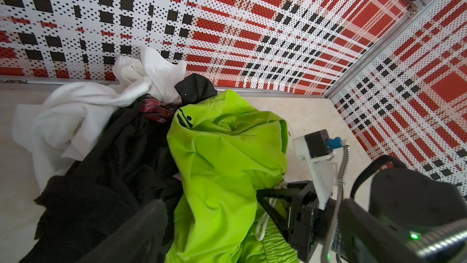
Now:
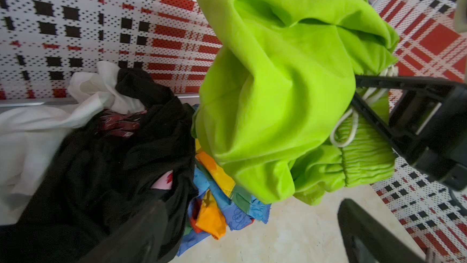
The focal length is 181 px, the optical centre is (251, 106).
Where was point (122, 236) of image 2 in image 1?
on the gripper
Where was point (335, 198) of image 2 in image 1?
hidden
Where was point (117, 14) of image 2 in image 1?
[165, 7]
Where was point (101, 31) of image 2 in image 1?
[149, 22]
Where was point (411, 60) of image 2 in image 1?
out of view
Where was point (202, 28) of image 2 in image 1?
[240, 23]
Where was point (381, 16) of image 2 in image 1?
[437, 18]
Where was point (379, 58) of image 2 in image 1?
moved
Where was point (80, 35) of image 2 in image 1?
[132, 25]
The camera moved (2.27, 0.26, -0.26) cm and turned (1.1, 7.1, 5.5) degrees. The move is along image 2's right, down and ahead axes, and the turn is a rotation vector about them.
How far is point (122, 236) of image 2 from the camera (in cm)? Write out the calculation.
Match in image 1: it moves with the camera, so can't triangulate
Depth by eye: about 6.7 cm
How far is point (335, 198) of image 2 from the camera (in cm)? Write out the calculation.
Match in image 1: hidden, so can't triangulate
Depth by eye: about 56.8 cm
